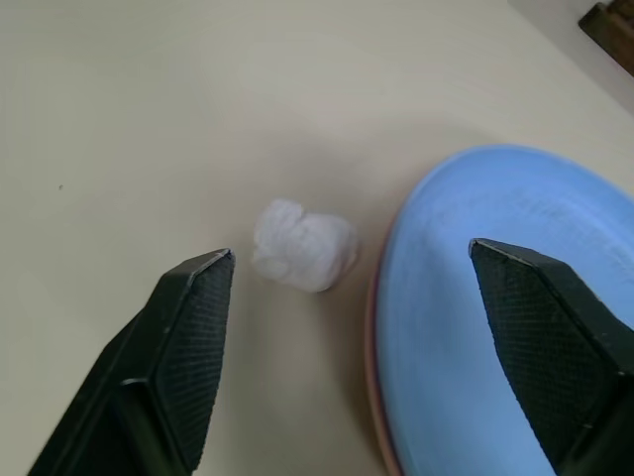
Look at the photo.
**Question:** Estimate the true distance between the small white scrap at (304, 250) and the blue plate at (419, 352). I need it in inches. Tell me briefly.
**Answer:** Just about 2.0 inches.

**Question:** So how long's the small white scrap at (304, 250), in inches? Tell me briefly.
**Answer:** My estimate is 1.6 inches.

**Question:** What's the small white scrap at (304, 250)'s width, in inches? Tell me briefly.
**Answer:** Approximately 1.1 inches.

**Question:** What's the camera depth reading for the small white scrap at (304, 250), in inches? Tell me briefly.
**Answer:** Approximately 5.5 inches.

